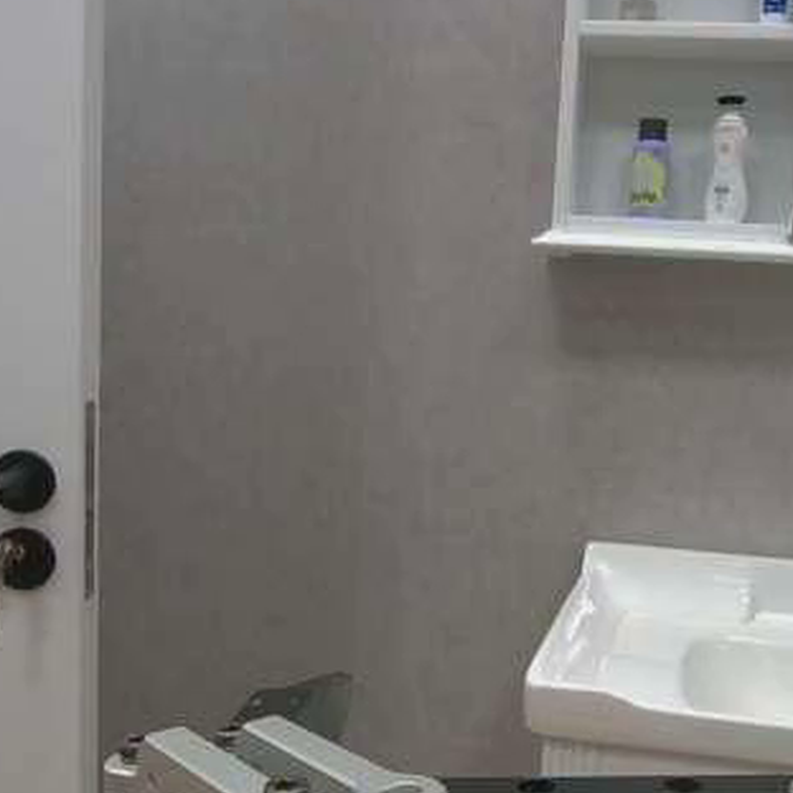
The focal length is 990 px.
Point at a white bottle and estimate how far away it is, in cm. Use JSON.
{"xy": [725, 191], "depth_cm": 107.9}
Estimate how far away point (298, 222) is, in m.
1.256
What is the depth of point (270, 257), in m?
1.268
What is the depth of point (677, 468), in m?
1.227
